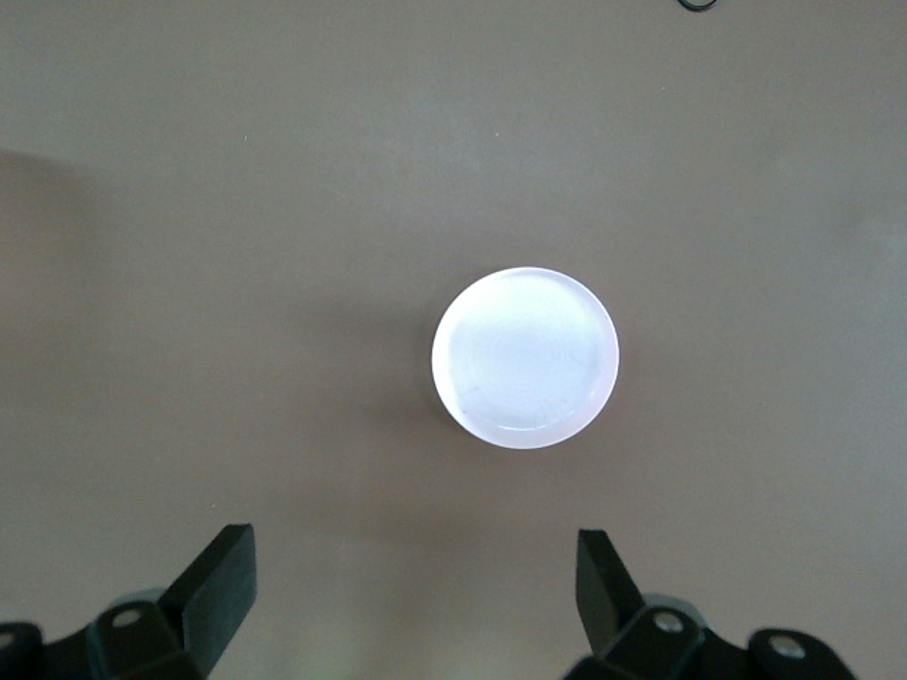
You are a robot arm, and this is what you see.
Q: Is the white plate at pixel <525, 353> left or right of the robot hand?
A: Right
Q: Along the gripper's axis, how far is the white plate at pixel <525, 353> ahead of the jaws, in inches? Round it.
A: Approx. 16 in
